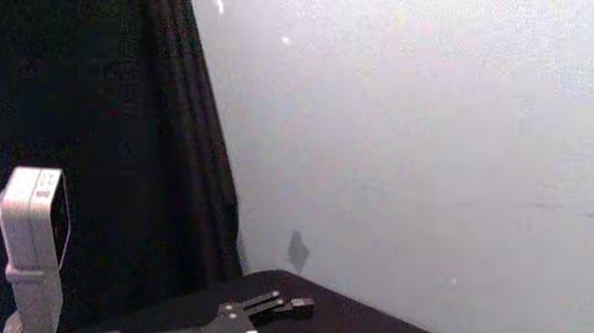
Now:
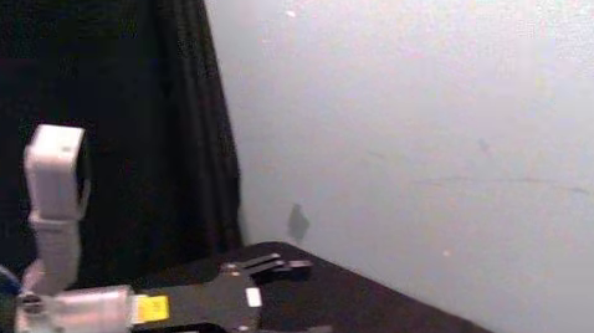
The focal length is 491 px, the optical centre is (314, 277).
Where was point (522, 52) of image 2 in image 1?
[527, 74]
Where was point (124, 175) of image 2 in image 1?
[119, 206]
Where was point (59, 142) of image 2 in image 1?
[34, 186]
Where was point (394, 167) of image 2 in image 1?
[396, 193]
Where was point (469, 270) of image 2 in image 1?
[478, 298]
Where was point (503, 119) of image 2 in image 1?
[510, 143]
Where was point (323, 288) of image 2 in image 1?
[326, 319]
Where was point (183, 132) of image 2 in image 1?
[178, 160]
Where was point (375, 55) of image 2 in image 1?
[373, 79]
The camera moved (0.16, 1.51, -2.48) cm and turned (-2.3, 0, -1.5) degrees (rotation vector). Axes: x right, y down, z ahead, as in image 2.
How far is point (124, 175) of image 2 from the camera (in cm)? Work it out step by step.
Match in image 1: (119, 206)
Lens distortion: small
With the camera's turn undone = (119, 206) rotated by (2.3, 0, 1.5) degrees = (120, 181)
Shift in y = 181 - 175 = 6 px, too small to triangulate
Estimated depth ≈ 93.5 cm
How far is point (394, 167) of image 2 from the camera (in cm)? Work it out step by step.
Match in image 1: (396, 193)
Lens distortion: small
With the camera's turn undone = (396, 193) rotated by (2.3, 0, 1.5) degrees = (399, 175)
Shift in y = 175 - 167 = 8 px, too small to triangulate
Estimated depth ≈ 61.7 cm
